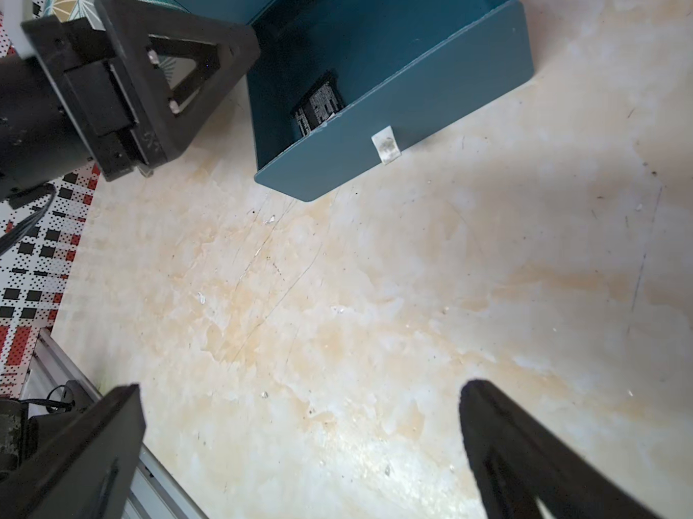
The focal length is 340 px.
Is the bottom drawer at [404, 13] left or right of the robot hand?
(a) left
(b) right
(b) right
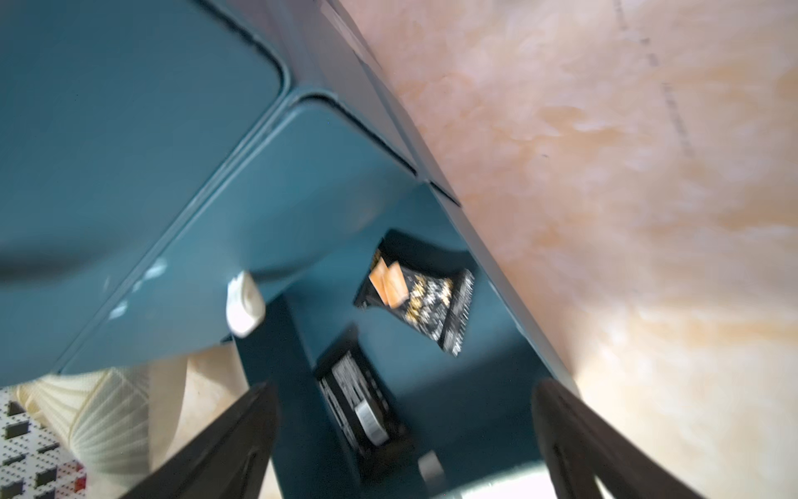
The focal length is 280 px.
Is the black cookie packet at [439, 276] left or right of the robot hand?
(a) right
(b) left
(a) right
